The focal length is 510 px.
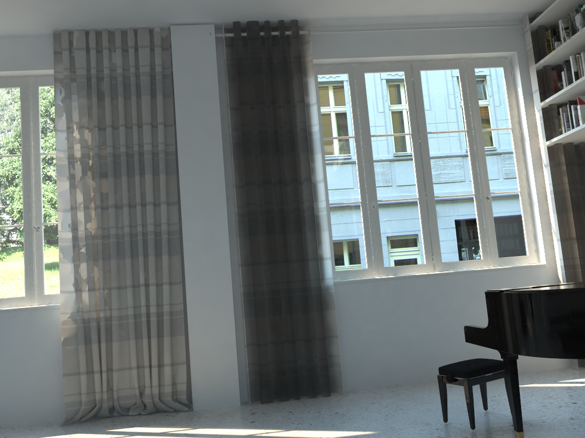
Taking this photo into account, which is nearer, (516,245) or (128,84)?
(128,84)

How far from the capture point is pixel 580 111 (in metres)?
4.25

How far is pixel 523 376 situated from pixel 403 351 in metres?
1.01

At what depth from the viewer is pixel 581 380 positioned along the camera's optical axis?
3949 mm

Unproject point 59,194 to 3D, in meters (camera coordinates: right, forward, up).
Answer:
(-1.90, 4.14, 0.26)

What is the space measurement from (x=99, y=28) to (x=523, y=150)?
3966 mm

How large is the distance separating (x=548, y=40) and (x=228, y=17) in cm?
291

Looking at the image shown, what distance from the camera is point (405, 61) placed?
4.77m

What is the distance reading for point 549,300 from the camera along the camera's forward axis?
2.22 m

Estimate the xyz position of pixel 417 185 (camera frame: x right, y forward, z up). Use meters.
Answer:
(1.14, 4.62, 0.37)

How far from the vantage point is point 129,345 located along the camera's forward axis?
4.05 metres

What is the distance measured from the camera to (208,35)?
14.3 feet

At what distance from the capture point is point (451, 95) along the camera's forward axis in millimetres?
4756

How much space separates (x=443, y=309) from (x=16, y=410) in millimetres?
3577

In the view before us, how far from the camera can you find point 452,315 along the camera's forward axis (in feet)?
14.4

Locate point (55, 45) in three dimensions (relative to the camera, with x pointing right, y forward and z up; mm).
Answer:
(-2028, 4329, 1541)

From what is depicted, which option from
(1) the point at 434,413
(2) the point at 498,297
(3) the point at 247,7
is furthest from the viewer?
(3) the point at 247,7

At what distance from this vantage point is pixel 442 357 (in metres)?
4.35

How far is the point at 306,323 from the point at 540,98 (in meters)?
3.00

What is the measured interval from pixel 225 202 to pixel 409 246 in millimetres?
1685

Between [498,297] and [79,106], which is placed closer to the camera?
[498,297]

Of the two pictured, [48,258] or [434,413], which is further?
[48,258]

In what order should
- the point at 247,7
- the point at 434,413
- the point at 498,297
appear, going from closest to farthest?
the point at 498,297 < the point at 434,413 < the point at 247,7
